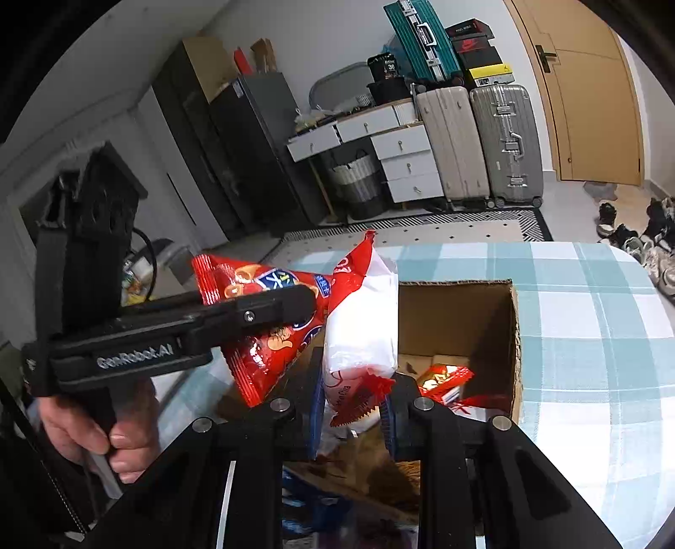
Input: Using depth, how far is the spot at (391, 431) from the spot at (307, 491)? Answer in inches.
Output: 6.0 inches.
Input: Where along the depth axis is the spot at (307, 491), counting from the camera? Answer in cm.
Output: 16.2 centimetres.
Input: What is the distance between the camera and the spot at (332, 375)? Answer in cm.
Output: 9.1 centimetres.
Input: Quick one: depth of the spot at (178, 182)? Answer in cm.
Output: 245.3 centimetres.
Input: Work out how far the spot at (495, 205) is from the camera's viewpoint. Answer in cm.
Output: 131.5 centimetres.
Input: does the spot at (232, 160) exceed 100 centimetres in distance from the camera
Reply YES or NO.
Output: YES.
